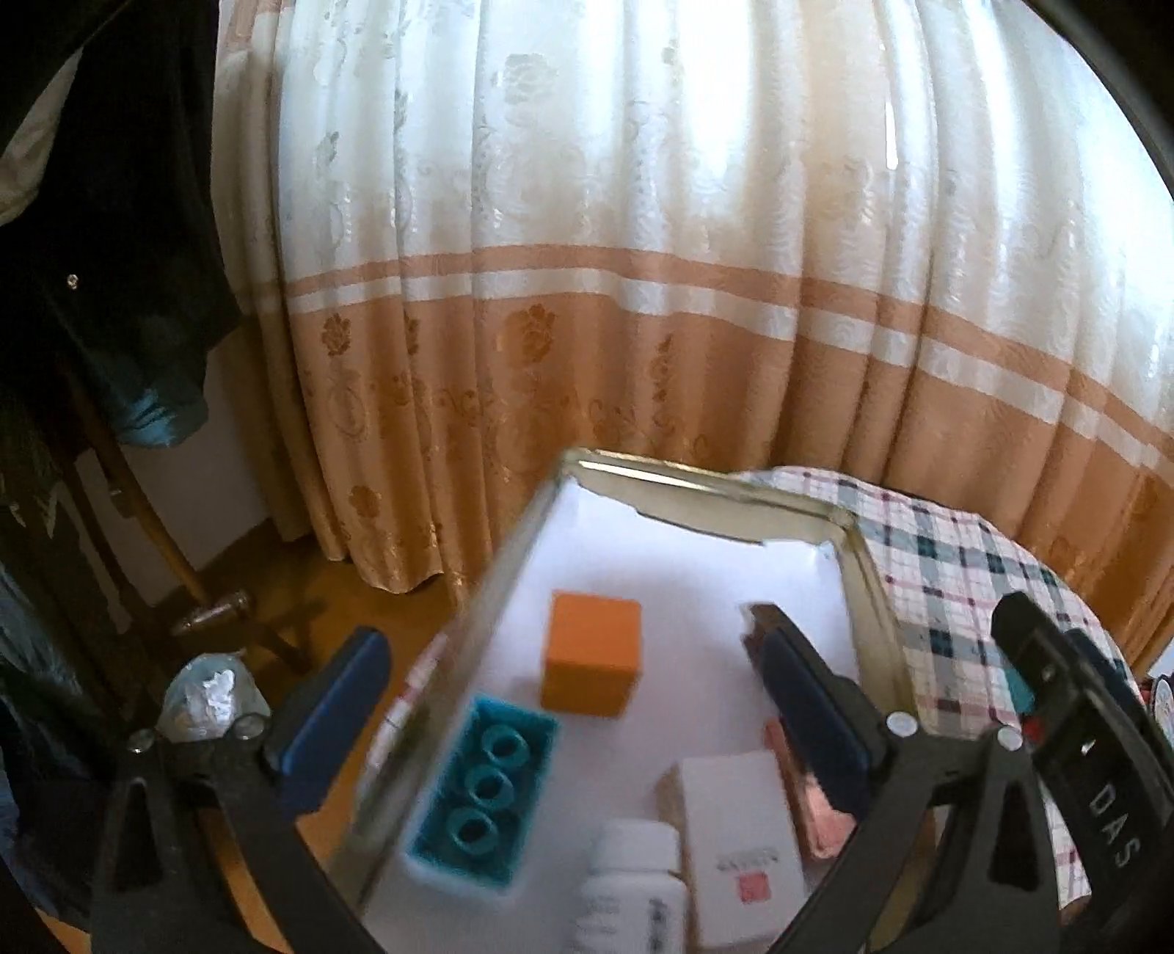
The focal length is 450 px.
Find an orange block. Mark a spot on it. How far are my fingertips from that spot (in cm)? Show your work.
Where the fingertips would meet: pixel (572, 619), depth: about 13.1 cm
Orange block: pixel (593, 641), depth: about 17.1 cm
Forward = object depth - fingertip depth = 17.1 - 13.1 = 4.0 cm
Right of the fingertips: about 0.8 cm
Down from the fingertips: about 2.0 cm
Straight-line distance = sqrt(forward^2 + right^2 + down^2) = sqrt(4.0^2 + 0.8^2 + 2.0^2) = 4.5 cm
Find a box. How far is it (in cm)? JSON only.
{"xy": [727, 803], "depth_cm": 12.7}
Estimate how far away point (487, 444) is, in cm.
61.6
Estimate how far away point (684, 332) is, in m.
0.474
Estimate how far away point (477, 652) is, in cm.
19.2
